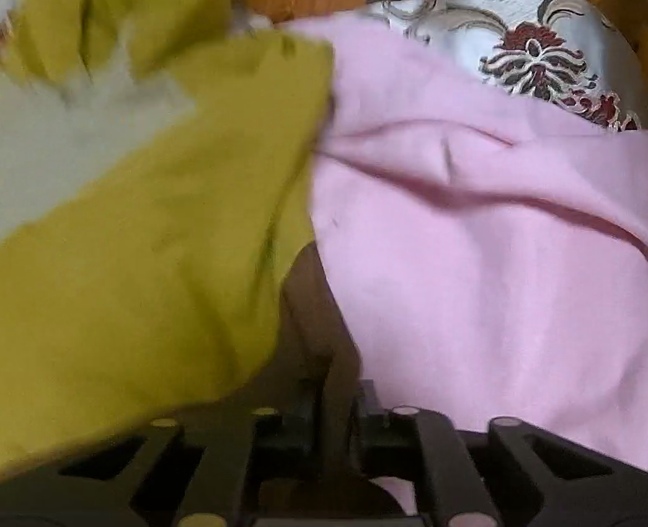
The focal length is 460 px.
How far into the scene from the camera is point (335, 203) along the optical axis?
0.23 m

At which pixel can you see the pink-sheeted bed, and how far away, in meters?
(550, 236), 0.193 meters

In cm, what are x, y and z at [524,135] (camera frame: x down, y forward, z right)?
(-6.2, 19.7, 9.4)

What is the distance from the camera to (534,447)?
77 millimetres

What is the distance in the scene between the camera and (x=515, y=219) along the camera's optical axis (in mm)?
194

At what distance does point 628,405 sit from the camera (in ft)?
0.52

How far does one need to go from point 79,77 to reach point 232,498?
374mm

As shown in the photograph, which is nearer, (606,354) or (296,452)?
(296,452)

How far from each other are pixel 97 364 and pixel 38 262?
75 millimetres

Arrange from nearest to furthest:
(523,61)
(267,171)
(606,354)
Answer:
1. (606,354)
2. (267,171)
3. (523,61)

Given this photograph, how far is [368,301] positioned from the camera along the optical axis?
207 millimetres

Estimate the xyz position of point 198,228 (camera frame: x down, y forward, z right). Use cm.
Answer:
(-1.7, 21.5, -6.0)

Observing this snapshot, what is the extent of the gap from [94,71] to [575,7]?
1.238ft

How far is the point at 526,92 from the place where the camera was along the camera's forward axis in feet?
0.78

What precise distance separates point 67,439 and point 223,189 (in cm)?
13.7

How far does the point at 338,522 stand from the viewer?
0.06 m

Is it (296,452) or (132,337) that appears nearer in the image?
(296,452)

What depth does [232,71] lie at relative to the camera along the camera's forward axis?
0.908 ft
